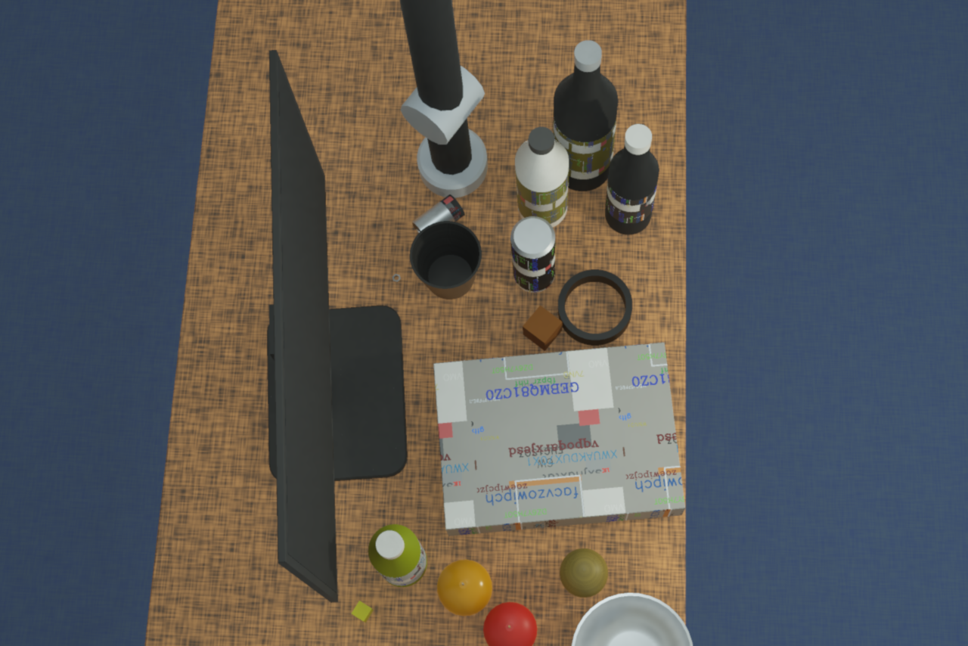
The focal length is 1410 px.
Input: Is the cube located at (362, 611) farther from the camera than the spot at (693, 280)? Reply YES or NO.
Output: NO.
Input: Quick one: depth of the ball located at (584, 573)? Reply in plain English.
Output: Its depth is about 5.3 feet.
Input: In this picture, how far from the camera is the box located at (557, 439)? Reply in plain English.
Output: Its depth is about 5.5 feet.
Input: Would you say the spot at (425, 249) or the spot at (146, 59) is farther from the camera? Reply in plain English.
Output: The spot at (146, 59) is deeper.
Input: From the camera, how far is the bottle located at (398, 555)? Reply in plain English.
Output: Roughly 5.1 feet.
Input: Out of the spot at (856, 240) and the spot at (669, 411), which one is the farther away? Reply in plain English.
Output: Farther: the spot at (856, 240)
